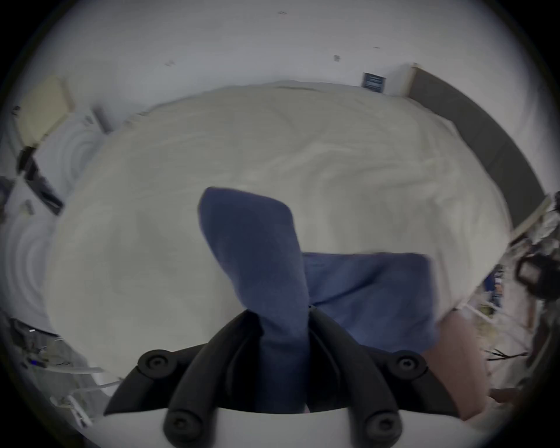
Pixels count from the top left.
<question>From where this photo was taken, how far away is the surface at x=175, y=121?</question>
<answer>44.0cm.</answer>
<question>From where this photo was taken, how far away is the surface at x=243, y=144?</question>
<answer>34.1cm.</answer>
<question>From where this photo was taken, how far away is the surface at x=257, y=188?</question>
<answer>27.7cm.</answer>
